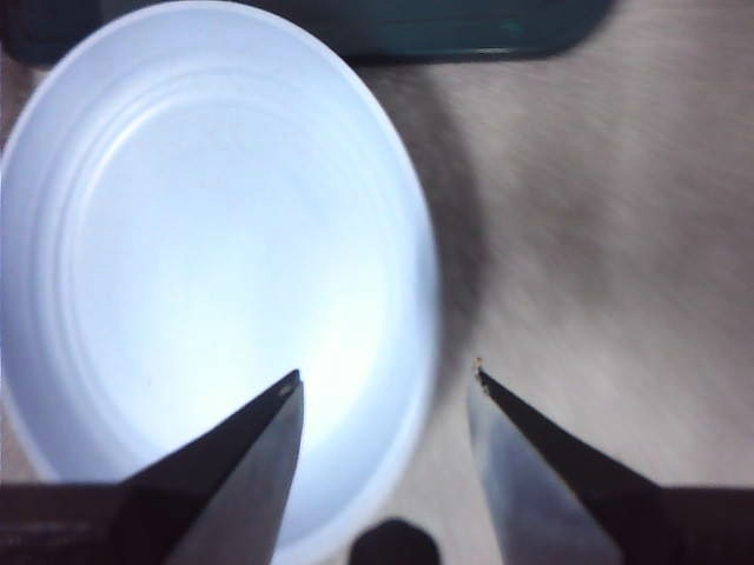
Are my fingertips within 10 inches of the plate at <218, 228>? Yes
